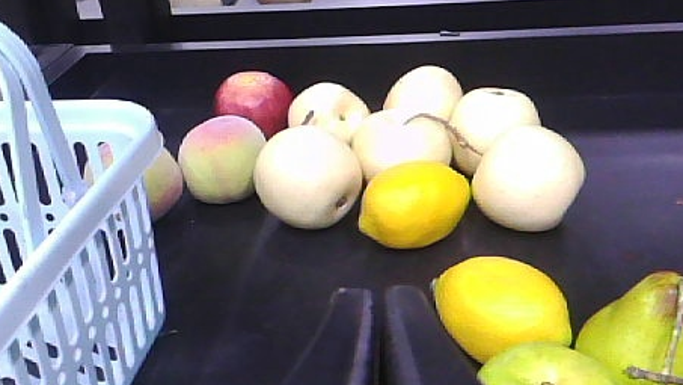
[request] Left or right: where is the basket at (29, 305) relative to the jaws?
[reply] Left.
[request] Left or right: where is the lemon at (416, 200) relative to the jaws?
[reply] Right.
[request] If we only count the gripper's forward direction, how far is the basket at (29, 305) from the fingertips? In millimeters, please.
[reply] 178 mm.
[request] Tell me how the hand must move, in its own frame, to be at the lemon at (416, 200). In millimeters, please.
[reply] 37 mm right / 155 mm down / 398 mm forward.
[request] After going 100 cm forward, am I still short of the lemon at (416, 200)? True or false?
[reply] False.
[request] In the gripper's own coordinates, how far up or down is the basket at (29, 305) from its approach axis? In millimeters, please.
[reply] 104 mm down.
